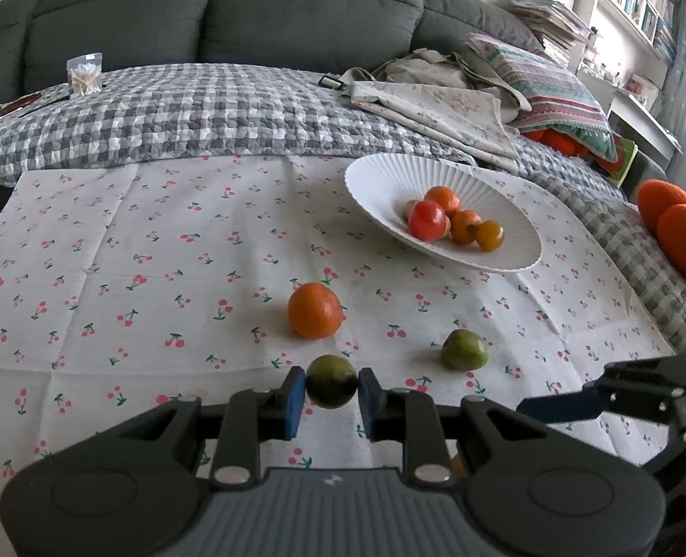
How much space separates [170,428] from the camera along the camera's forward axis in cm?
7.4

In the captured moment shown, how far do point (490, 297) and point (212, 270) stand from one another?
0.785 feet

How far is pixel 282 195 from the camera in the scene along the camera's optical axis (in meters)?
0.347

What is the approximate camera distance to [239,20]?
0.677 meters

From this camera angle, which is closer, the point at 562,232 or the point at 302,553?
the point at 302,553

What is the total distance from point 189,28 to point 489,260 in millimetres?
922

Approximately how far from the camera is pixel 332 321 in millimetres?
213

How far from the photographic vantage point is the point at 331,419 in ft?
0.595

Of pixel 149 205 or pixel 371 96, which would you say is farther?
pixel 371 96

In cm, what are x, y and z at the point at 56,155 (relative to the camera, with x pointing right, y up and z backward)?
(-37.7, 17.1, -30.9)

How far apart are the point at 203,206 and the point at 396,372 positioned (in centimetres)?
23.9

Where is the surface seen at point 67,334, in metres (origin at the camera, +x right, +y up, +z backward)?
(-0.193, -0.037, -0.178)

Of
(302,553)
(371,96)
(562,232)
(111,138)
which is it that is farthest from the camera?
(371,96)

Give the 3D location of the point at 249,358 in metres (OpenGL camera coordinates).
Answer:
(-0.058, -0.050, -0.202)

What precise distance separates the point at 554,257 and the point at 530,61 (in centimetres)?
61.3

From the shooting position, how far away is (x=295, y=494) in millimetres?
53

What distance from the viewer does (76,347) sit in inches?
6.85

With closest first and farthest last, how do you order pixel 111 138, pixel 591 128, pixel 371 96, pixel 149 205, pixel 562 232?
1. pixel 149 205
2. pixel 111 138
3. pixel 562 232
4. pixel 371 96
5. pixel 591 128

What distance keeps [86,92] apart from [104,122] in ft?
0.681

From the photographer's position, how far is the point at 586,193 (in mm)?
452

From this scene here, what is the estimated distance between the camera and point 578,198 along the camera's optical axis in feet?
1.459

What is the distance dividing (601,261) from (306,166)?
0.412 meters

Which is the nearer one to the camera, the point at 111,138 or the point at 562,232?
the point at 111,138
